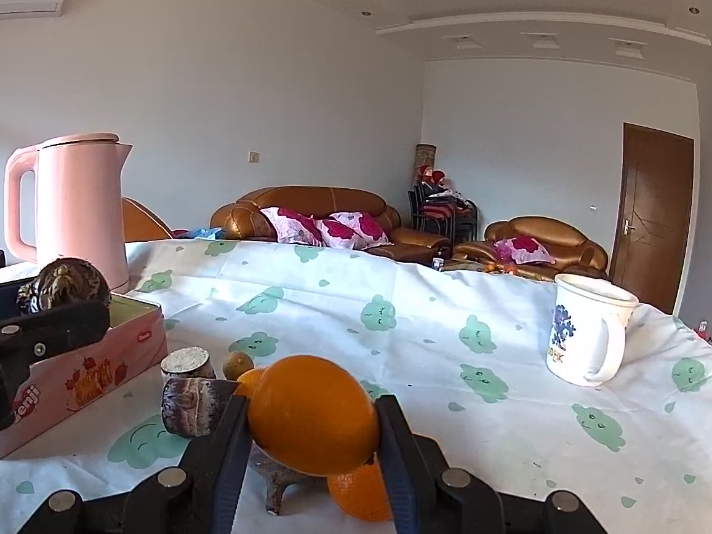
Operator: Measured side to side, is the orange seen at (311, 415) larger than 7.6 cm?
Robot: No.
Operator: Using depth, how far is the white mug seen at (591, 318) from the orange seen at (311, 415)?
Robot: 32.2 cm.
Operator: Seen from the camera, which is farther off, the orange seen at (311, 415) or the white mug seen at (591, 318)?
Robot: The white mug.
